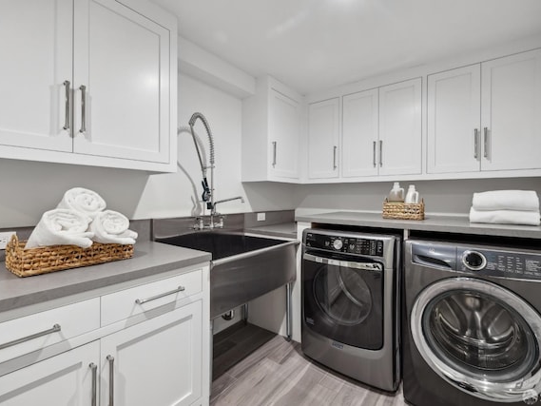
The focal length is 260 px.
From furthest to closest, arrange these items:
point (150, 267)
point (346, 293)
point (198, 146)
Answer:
point (198, 146), point (346, 293), point (150, 267)

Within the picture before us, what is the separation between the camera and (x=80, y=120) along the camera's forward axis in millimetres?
1202

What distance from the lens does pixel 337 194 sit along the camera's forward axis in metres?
2.74

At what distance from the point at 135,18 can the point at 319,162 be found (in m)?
1.74

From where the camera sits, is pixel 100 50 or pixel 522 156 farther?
pixel 522 156

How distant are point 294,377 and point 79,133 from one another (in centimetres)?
185

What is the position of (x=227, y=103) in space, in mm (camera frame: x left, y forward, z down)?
(370, 2321, -873)

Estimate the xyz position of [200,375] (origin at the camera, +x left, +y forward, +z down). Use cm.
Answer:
(35, 135, 87)

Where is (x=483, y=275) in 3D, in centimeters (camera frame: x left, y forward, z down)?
(-107, 127, 36)

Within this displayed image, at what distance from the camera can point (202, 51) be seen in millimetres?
1886

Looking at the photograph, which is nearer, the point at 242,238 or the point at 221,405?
the point at 221,405

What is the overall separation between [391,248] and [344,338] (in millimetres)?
684

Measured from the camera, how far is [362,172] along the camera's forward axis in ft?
7.50

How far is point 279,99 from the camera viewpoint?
235 centimetres

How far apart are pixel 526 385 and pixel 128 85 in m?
2.42

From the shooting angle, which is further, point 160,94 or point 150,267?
point 160,94

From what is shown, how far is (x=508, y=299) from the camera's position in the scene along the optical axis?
1.21m

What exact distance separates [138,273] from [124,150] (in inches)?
25.6

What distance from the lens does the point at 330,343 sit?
178cm

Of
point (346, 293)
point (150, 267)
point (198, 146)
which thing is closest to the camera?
point (150, 267)

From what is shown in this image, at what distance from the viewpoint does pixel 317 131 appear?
8.38ft

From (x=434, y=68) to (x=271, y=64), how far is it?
1247 millimetres

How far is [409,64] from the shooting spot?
1.99 m
